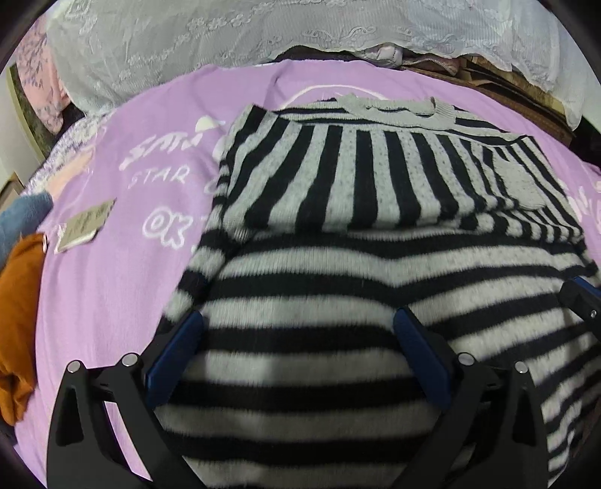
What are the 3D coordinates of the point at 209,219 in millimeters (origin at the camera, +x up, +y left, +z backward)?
(17, 55, -137)

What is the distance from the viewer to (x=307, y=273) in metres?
0.121

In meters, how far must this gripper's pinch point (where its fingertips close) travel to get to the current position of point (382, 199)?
0.082

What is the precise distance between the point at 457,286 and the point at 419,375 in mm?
61

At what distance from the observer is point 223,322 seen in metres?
0.107

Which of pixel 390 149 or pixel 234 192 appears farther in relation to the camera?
pixel 390 149

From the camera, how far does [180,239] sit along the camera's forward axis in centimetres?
13.7

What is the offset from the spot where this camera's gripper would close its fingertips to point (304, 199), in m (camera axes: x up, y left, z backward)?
(0.062, -0.004, -0.001)

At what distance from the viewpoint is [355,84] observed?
275 mm

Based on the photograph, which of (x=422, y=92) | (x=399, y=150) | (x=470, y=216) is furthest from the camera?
(x=422, y=92)

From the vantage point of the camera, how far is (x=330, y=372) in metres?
0.089

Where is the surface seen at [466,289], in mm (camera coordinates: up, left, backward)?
(-25, -98, -106)

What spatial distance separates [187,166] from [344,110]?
7.35 inches

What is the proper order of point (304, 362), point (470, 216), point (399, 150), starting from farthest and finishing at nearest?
1. point (399, 150)
2. point (470, 216)
3. point (304, 362)

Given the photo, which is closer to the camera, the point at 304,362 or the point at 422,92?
the point at 304,362

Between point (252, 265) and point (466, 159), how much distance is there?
193 millimetres

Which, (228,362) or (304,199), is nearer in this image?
(228,362)

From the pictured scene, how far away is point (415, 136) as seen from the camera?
0.180 m

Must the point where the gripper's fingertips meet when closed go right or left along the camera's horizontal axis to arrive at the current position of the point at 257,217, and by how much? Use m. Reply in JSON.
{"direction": "left", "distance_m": 0.022}

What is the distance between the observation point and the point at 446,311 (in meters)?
0.101

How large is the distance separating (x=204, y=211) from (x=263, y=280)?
0.070m

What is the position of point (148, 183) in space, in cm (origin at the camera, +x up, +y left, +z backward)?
(5.7, 13.4, -17.2)

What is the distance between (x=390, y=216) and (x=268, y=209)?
0.228 ft

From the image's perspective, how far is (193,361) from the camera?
0.095 m

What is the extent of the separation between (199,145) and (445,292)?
23.8 cm

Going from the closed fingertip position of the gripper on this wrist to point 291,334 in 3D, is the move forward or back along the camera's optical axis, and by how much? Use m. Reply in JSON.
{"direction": "back", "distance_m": 0.029}

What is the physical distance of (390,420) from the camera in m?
0.072
